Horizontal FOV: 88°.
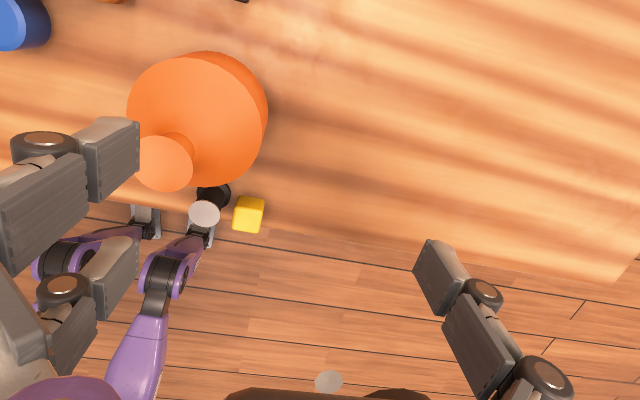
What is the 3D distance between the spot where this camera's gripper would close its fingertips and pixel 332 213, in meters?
0.235

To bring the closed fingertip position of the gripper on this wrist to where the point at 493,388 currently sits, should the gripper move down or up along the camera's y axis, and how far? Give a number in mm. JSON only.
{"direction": "down", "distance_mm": 46}

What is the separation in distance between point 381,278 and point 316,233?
110.1 cm

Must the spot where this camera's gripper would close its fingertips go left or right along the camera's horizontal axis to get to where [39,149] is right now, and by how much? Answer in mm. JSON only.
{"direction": "left", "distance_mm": 60}

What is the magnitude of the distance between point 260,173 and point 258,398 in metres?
0.342

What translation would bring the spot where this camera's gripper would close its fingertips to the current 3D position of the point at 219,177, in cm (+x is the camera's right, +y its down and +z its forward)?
(-6.8, -3.3, 11.9)

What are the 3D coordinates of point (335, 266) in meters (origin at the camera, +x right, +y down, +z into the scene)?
(0.064, 0.274, 1.379)

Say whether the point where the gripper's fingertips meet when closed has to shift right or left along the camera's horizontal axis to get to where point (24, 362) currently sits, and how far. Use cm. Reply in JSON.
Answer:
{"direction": "left", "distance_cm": 2.7}

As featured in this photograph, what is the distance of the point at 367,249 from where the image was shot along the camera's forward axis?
4.424 ft

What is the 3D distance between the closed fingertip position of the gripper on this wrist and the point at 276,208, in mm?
228

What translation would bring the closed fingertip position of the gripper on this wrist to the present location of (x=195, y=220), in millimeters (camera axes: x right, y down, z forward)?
(-107, 5, 173)

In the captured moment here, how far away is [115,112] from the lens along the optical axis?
1.044 ft

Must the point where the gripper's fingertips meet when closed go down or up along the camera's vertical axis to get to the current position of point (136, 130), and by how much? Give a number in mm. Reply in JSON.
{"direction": "up", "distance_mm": 40}

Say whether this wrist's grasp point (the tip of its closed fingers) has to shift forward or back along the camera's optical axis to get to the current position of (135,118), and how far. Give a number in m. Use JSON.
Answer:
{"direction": "forward", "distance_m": 0.092}

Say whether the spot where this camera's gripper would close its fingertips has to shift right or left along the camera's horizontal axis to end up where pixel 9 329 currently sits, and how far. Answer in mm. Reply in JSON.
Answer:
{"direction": "left", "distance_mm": 29}

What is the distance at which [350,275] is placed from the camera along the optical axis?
1.407 m

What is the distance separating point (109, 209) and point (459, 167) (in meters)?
1.226

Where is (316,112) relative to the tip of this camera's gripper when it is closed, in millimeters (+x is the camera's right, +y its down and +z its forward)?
(11, -101, 177)

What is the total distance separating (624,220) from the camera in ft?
1.368

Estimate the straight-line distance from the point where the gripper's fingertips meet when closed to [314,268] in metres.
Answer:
1.253
